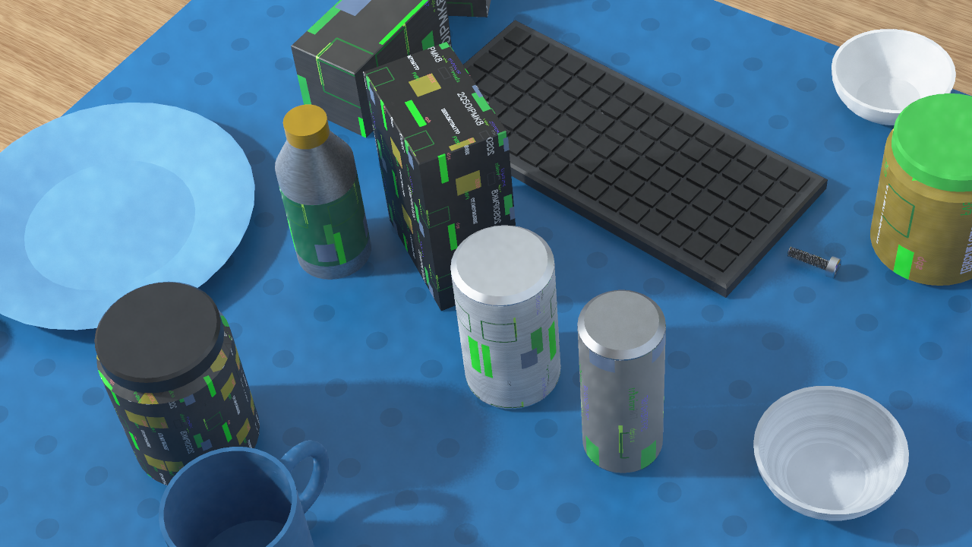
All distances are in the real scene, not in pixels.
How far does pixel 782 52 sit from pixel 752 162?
0.143 meters

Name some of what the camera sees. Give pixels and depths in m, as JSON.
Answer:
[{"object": "bowl", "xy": [831, 452], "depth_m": 1.038}, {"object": "jar", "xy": [174, 377], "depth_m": 0.968}]

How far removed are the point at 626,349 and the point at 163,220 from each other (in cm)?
43.2

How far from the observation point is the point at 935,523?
3.295ft

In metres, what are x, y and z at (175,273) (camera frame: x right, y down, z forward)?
(-0.228, 0.000, 1.169)

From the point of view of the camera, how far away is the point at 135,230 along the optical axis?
120.6 cm

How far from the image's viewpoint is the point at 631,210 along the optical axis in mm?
1166

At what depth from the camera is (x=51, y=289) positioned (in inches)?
46.11

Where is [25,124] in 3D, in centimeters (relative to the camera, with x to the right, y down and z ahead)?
(-64.6, -20.8, 223.1)

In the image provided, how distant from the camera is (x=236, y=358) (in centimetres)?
101.7

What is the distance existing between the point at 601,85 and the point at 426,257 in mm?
233

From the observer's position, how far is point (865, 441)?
103.3cm

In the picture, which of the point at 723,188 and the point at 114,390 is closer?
the point at 114,390

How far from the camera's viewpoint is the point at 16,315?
1.141 m

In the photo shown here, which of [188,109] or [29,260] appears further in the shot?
[188,109]

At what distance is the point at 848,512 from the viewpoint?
0.973m

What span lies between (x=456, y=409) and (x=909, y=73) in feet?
1.514
